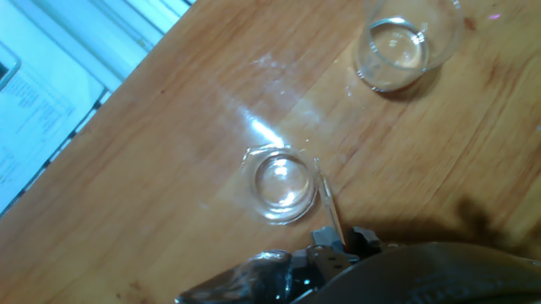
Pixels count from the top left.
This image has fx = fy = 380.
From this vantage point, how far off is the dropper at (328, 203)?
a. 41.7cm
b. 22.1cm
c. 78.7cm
a
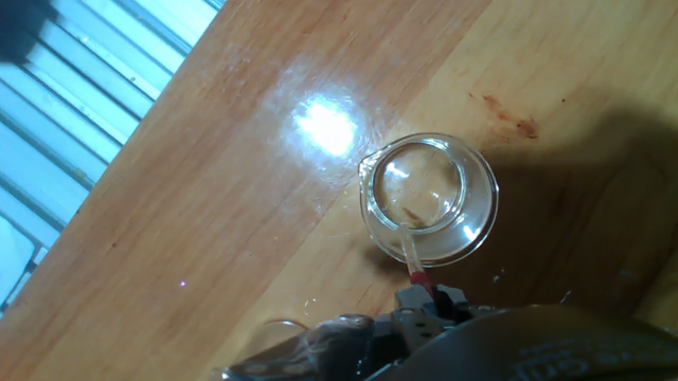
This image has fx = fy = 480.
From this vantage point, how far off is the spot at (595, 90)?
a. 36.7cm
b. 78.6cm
a
